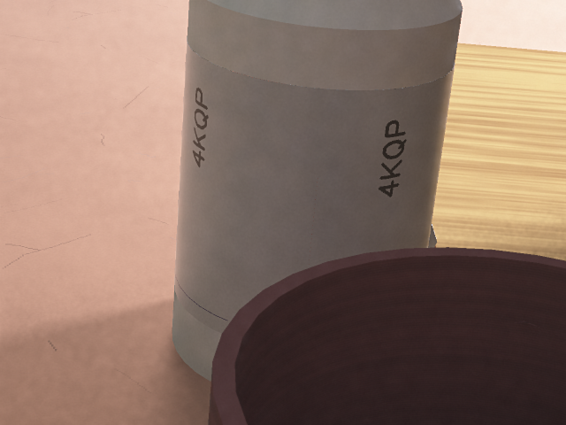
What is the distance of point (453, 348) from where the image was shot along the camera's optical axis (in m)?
0.204

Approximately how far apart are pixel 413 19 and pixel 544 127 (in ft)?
0.810

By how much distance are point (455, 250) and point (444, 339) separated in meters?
0.016

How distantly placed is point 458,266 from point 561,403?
3.1 cm

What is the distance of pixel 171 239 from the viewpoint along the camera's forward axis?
0.375 meters

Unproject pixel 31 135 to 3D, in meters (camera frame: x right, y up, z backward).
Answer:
(-0.094, 0.029, -0.446)

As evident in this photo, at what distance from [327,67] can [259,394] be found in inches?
3.93

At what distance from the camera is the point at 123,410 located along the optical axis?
28.7cm

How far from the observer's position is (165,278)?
0.351m

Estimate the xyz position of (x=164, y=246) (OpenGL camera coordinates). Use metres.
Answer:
(-0.037, -0.011, -0.370)

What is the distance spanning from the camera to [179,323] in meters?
0.310

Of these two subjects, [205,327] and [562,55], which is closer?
[205,327]

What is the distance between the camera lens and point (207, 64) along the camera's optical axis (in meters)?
0.274

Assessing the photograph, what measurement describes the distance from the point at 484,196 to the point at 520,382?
0.223 m

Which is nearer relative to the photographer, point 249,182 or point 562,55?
point 249,182

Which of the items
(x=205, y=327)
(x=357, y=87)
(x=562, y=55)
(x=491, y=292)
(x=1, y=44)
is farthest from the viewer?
(x=562, y=55)

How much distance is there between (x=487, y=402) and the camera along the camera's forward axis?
0.208 meters

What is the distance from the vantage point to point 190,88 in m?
0.284

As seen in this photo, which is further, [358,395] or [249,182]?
[249,182]

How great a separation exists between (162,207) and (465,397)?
0.670ft

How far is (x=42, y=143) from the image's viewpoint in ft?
1.440

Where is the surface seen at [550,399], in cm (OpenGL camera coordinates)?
(4.6, -3.2, -20.5)

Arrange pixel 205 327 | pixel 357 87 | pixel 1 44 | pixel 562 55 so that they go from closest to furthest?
pixel 357 87 → pixel 205 327 → pixel 1 44 → pixel 562 55
